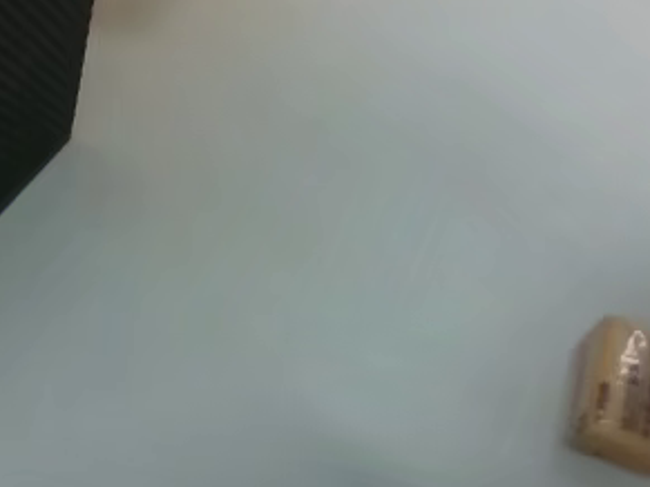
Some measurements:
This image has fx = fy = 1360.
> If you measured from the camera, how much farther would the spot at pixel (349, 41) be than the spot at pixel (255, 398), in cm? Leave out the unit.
6.0
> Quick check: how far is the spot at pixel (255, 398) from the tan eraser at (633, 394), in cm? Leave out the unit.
8.9
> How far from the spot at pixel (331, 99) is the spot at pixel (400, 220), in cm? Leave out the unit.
3.9
